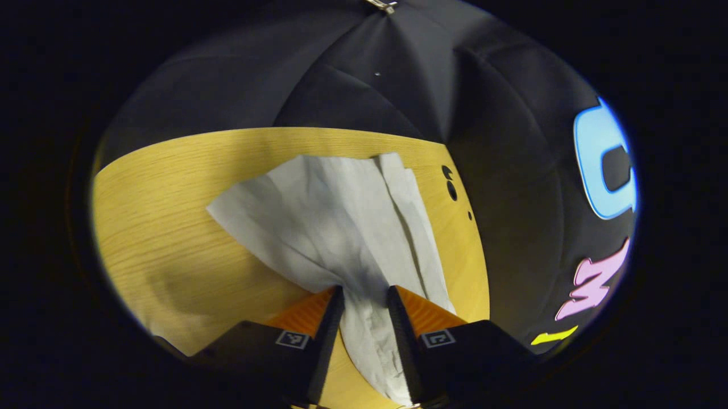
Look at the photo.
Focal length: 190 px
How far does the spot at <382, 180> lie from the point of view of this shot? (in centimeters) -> Roughly 20.7 centimeters from the viewpoint.
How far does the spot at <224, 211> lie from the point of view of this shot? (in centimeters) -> Roughly 9.4 centimeters from the viewpoint.
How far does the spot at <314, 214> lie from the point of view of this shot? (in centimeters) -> Roughly 13.4 centimeters from the viewpoint.
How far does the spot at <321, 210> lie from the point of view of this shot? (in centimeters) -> Roughly 13.7 centimeters from the viewpoint.
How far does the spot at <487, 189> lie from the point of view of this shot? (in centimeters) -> Roughly 42.9 centimeters from the viewpoint.
